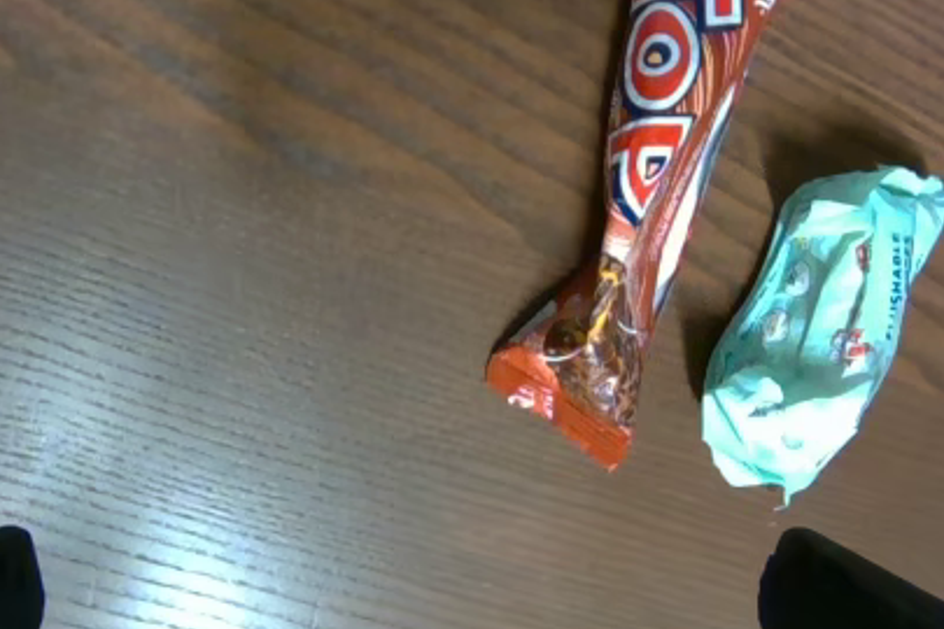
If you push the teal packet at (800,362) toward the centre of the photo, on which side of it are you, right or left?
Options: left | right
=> right
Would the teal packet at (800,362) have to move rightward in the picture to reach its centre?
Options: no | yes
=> no
